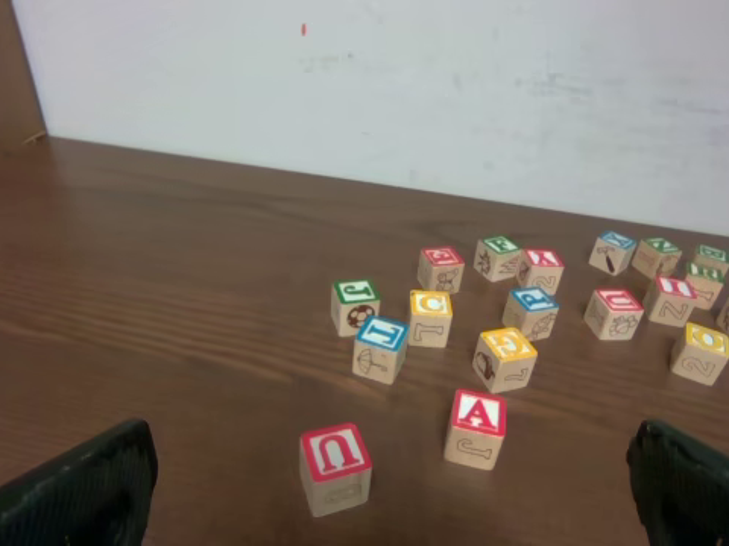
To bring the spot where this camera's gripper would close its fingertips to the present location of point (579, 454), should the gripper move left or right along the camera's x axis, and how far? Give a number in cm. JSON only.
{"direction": "right", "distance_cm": 12.8}

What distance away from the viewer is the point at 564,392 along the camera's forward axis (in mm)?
337

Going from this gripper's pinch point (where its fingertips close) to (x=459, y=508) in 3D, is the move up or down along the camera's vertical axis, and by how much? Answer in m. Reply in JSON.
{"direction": "down", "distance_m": 0.092}

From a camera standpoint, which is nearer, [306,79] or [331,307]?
[331,307]

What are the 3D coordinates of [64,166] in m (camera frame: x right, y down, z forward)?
(-0.353, -0.126, 0.595)

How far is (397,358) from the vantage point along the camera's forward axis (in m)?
0.322

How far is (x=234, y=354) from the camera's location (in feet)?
1.145

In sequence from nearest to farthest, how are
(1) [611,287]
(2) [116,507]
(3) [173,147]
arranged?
(2) [116,507], (1) [611,287], (3) [173,147]

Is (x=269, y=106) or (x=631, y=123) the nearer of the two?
(x=631, y=123)

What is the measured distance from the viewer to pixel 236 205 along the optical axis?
1.785 feet

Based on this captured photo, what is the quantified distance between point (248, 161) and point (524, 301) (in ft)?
1.377

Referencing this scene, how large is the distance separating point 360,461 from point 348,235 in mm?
288

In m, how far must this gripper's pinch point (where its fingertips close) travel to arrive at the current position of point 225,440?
0.220

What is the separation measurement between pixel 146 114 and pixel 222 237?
0.270m

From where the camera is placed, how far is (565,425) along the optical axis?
0.312 metres

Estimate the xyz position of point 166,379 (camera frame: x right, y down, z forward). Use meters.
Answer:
(-0.128, 0.069, 0.325)

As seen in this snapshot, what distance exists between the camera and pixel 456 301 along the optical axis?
1.378 feet

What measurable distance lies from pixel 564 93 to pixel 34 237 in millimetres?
549

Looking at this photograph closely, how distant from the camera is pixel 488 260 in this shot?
444 millimetres

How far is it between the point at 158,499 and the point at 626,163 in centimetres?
56.2

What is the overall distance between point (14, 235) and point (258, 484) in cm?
35.5

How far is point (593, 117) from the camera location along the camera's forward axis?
53.7 centimetres

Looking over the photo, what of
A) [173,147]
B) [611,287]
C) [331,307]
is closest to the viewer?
[331,307]

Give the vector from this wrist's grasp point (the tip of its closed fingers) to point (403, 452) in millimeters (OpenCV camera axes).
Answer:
(19, 72, 194)

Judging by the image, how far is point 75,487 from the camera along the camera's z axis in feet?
0.254

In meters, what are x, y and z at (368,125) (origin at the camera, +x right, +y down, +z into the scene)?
(0.005, -0.177, 0.591)

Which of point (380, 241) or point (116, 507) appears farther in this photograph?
point (380, 241)
